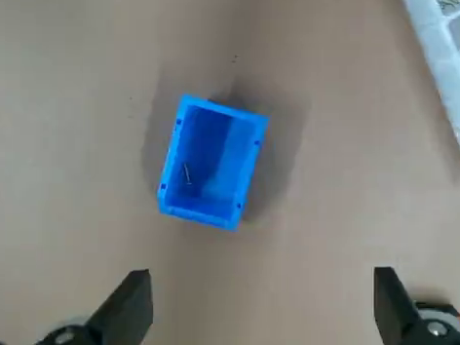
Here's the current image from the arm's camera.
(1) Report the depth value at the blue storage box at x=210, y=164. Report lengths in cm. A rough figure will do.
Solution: The distance between the lens and the blue storage box at x=210, y=164 is 57 centimeters.
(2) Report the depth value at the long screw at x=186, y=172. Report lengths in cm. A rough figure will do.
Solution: The distance between the lens and the long screw at x=186, y=172 is 56 centimeters.
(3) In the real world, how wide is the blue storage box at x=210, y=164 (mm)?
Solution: The true width of the blue storage box at x=210, y=164 is 114 millimeters.
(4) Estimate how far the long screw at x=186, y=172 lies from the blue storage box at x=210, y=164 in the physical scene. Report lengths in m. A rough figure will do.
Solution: distance from the blue storage box at x=210, y=164 to the long screw at x=186, y=172 is roughly 0.04 meters
